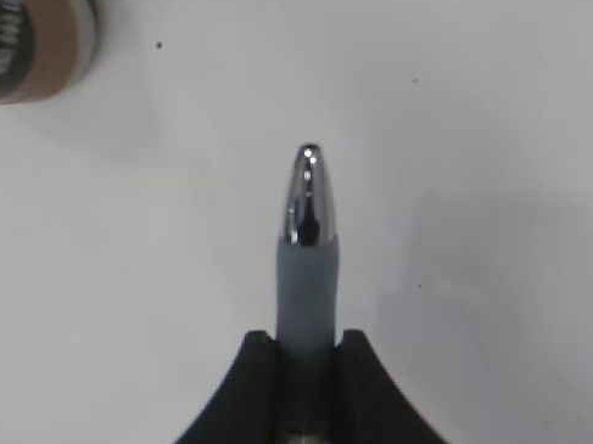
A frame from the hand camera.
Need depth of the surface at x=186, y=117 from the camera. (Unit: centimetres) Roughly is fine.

About 21 centimetres

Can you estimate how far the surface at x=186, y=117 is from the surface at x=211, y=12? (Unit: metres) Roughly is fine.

About 0.04 metres

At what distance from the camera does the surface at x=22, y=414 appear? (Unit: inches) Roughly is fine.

About 10 inches

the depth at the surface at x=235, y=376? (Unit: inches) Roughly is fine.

About 4 inches

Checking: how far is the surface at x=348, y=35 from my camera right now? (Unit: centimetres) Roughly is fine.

About 19 centimetres

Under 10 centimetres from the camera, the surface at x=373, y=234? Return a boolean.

False

